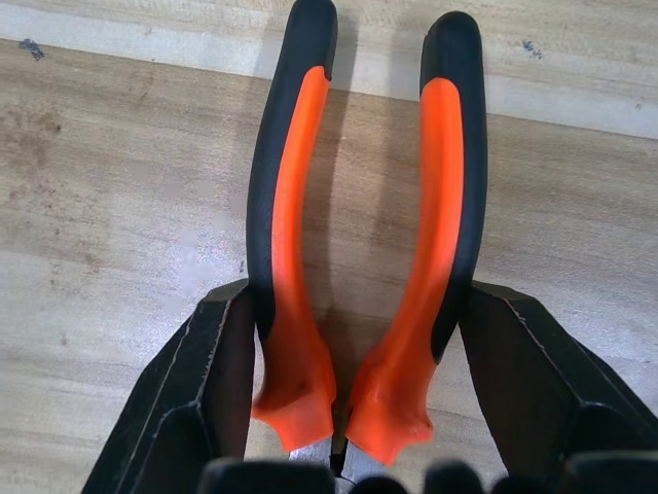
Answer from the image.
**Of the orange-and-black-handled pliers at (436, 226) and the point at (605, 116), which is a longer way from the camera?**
point at (605, 116)

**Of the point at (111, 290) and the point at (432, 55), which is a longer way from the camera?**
point at (111, 290)

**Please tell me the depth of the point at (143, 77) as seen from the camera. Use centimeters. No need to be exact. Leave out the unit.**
12

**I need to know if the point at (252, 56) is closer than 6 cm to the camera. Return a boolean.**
false

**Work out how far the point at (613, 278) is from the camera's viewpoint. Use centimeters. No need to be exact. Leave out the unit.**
11

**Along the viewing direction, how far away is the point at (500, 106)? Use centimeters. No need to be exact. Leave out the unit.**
11

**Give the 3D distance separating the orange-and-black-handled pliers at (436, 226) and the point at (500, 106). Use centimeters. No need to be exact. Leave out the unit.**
5

